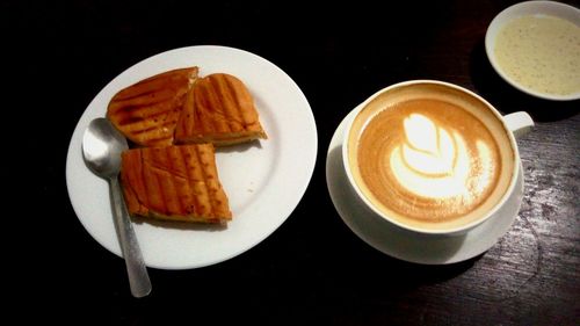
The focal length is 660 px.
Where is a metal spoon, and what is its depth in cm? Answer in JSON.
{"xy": [108, 169], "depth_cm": 49.9}
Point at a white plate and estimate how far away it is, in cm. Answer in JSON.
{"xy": [238, 167], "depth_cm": 50.8}
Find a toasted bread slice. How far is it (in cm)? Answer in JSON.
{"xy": [174, 183], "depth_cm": 48.0}
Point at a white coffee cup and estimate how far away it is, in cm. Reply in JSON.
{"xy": [433, 157], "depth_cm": 45.5}
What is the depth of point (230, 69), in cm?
54.3
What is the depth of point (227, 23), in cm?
60.0
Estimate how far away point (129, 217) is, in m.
0.475
